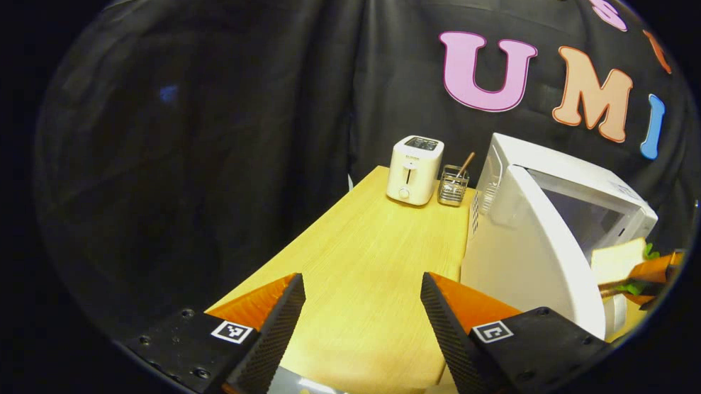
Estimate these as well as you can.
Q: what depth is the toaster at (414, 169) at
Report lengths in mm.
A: 537 mm
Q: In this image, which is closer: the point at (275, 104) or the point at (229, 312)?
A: the point at (229, 312)
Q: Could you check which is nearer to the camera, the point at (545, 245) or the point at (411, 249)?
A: the point at (545, 245)
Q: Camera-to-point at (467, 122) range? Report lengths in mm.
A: 637 mm
